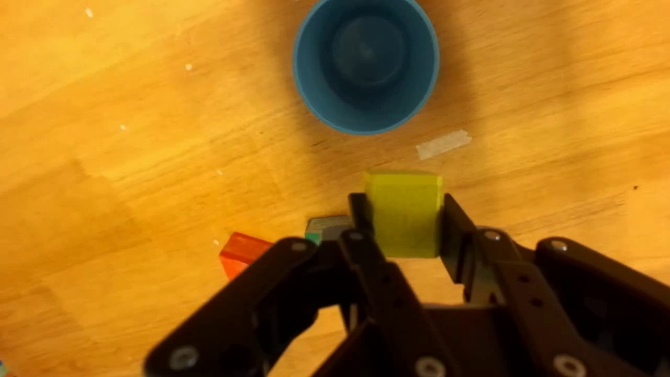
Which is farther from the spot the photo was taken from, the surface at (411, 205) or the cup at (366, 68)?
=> the cup at (366, 68)
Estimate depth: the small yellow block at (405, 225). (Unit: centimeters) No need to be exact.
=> 15cm
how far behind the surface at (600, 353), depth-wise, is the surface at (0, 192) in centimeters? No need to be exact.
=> 28cm
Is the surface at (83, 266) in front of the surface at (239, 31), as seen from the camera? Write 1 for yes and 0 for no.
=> 0
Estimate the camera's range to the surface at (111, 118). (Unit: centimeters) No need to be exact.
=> 31cm
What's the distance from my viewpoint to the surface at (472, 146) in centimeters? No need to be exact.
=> 29cm
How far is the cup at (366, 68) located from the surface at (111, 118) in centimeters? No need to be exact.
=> 21cm
